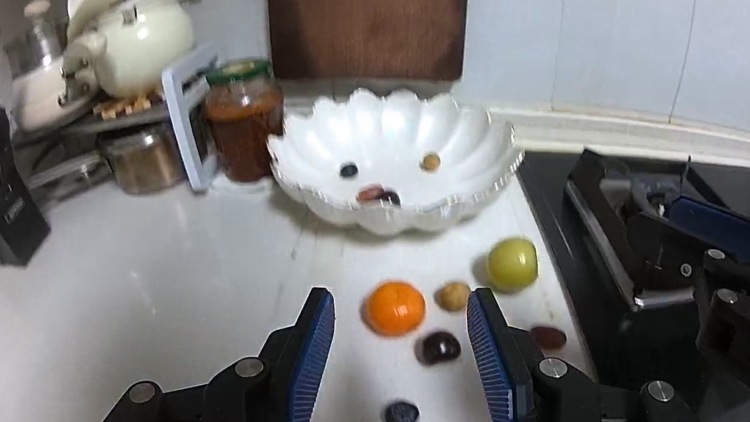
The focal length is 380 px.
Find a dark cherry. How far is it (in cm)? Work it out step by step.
Location: (440, 347)
Edges: (418, 352), (458, 342)
Size in the image = sqrt((458 - 418)^2 + (352 - 342)^2) = 41 px
True size: about 3.0 cm
Depth = focal length * true size / size in the image = 380 * 3.0 / 41 = 27.8 cm
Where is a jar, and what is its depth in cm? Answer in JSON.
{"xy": [243, 104], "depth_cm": 40.0}
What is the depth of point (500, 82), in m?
0.534
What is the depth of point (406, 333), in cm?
27.8
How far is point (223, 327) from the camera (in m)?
0.283
